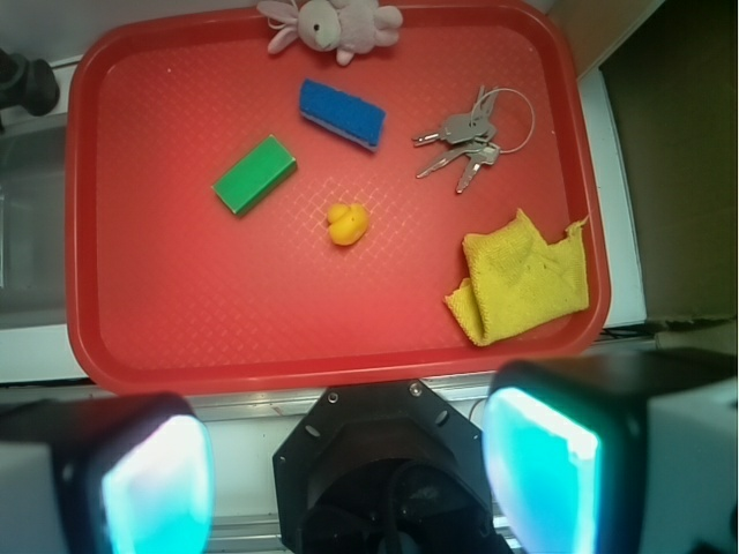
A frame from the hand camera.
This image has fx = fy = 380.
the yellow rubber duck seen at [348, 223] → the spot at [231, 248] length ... 9 cm
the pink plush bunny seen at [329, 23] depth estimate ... 28 cm
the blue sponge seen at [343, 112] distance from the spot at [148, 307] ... 21 cm
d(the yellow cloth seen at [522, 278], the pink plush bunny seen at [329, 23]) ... 24 cm
